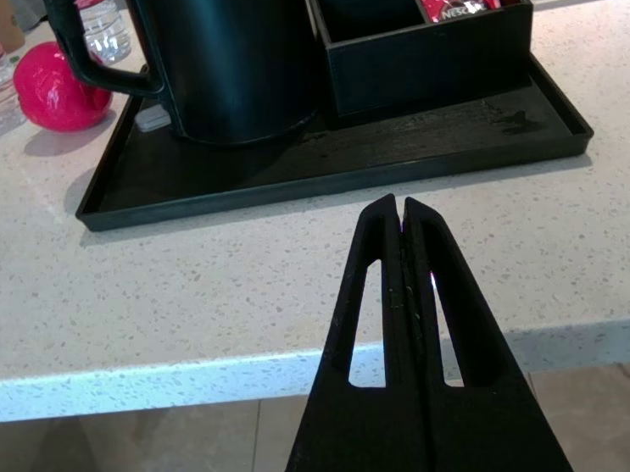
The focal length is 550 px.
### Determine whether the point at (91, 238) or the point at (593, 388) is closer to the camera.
The point at (91, 238).

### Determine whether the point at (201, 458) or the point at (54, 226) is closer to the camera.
The point at (54, 226).

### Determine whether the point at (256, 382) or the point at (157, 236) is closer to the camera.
The point at (256, 382).

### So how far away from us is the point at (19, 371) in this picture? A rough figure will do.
32 centimetres.

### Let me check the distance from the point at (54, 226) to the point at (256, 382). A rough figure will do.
22 centimetres.

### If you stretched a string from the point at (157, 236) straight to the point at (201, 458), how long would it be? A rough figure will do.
84 centimetres.

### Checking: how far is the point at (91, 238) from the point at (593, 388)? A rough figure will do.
99 centimetres.

